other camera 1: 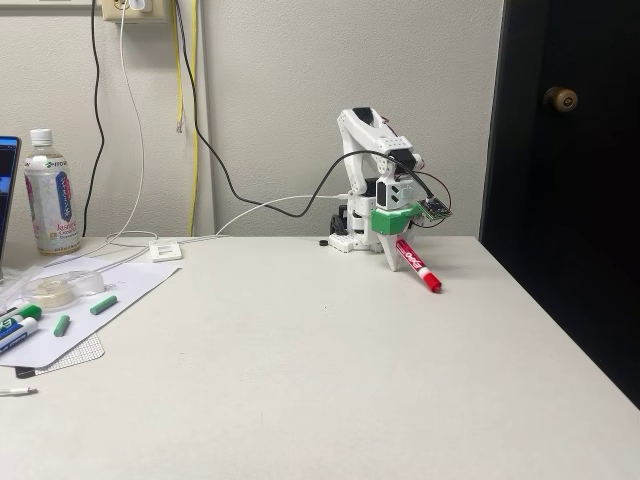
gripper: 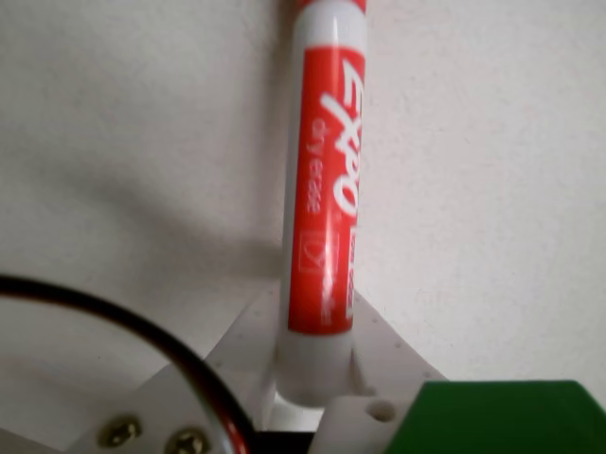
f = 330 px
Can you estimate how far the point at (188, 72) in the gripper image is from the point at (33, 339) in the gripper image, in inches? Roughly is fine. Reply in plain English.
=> Somewhere around 5 inches.
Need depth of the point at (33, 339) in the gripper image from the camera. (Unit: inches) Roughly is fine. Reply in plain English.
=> The depth is 5 inches.
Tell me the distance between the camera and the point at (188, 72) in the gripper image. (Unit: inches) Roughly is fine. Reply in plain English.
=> The point at (188, 72) in the gripper image sits about 4 inches away.
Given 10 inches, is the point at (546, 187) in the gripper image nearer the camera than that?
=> Yes
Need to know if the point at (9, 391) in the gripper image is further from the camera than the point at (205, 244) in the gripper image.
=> Yes
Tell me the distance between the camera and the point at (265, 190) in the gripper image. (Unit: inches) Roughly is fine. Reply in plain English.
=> The camera is 4 inches from the point at (265, 190) in the gripper image.
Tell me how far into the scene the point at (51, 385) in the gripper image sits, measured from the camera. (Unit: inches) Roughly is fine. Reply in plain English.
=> Somewhere near 6 inches.
